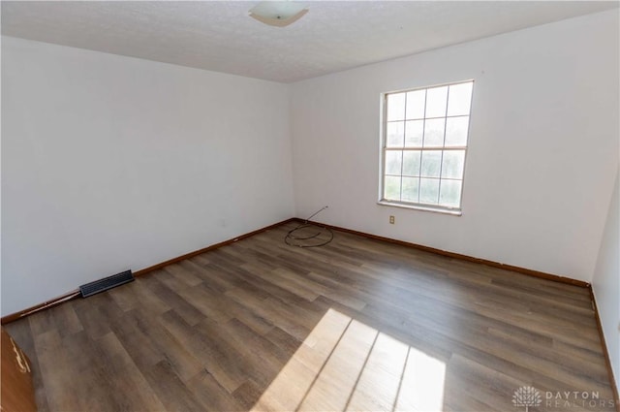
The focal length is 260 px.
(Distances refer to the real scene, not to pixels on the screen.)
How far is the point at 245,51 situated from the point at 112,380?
3.02m

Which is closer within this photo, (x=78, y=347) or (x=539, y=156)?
(x=78, y=347)

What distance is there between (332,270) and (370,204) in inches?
50.8

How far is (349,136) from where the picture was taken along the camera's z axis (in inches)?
153

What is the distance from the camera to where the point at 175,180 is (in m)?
3.34

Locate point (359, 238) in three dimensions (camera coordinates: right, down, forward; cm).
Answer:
(76, 50, 400)

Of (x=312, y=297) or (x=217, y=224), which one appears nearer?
(x=312, y=297)

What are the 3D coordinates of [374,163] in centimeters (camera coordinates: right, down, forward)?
(91, -60, 371)

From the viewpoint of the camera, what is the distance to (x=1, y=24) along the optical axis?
194 cm

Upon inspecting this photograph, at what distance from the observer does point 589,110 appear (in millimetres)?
2262

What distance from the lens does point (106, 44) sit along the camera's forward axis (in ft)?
7.83

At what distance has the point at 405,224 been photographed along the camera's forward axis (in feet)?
11.8

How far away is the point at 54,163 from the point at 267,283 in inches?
93.0

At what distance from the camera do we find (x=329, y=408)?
5.08ft

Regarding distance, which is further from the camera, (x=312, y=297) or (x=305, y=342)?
(x=312, y=297)

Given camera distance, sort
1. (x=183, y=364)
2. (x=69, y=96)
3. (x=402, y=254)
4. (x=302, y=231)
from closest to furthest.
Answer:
1. (x=183, y=364)
2. (x=69, y=96)
3. (x=402, y=254)
4. (x=302, y=231)

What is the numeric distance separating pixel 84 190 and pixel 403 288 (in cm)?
340

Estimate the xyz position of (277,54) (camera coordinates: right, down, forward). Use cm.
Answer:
(-35, -164, 285)

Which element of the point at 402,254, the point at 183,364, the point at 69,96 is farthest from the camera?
the point at 402,254

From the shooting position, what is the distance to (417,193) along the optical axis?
3.51m

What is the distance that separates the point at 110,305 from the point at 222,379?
1625 millimetres

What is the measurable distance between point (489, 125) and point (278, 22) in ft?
7.59

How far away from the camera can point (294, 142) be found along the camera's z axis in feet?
15.3
